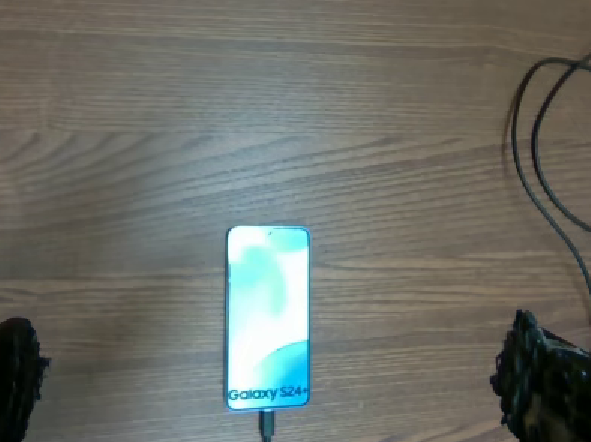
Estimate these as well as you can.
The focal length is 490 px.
Robot self-check: advance 500 mm in gripper direction; still short of the phone seen at (269, 249)? True or false?
False

The gripper needs to line up with the phone seen at (269, 249); what side-to-side move does that take (mm)? Tell me briefly.
Close to 9 mm left.

